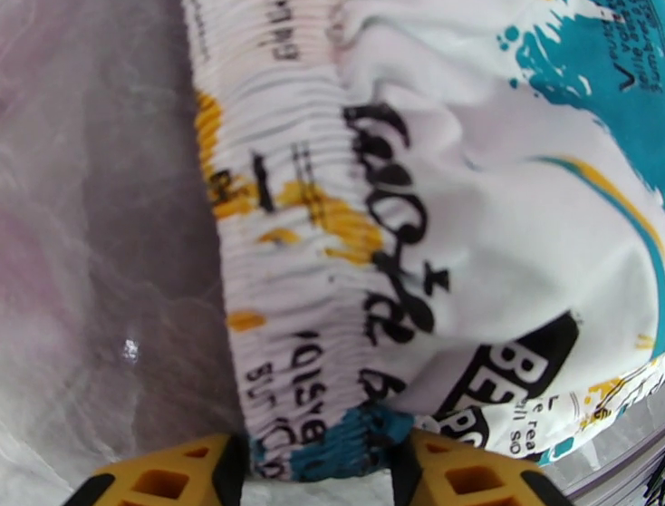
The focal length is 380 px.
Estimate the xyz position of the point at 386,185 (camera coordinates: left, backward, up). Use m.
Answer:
(-0.009, -0.062, 0.011)

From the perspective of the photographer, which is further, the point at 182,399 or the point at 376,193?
the point at 182,399

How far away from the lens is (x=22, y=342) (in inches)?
2.78

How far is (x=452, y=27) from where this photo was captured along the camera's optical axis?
0.068 meters

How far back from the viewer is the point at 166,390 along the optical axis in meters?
0.082

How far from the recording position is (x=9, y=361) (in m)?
0.070

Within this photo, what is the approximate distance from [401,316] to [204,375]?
0.050 m

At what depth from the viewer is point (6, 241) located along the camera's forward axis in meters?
0.064

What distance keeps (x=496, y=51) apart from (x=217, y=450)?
0.362 ft

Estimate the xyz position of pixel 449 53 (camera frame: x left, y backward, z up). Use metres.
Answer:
(-0.025, -0.068, 0.041)

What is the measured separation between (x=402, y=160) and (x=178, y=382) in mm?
70

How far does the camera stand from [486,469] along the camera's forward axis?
6.4cm

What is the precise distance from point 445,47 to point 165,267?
7.5 cm

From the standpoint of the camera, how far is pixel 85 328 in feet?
0.243

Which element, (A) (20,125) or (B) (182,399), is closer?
(A) (20,125)

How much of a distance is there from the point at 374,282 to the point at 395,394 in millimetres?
27

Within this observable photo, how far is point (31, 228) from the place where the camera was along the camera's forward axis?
2.59 inches

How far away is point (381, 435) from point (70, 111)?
9.7 cm

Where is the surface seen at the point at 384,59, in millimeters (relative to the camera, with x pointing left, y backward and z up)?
(-10, -63, 35)

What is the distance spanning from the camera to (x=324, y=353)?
6.5cm
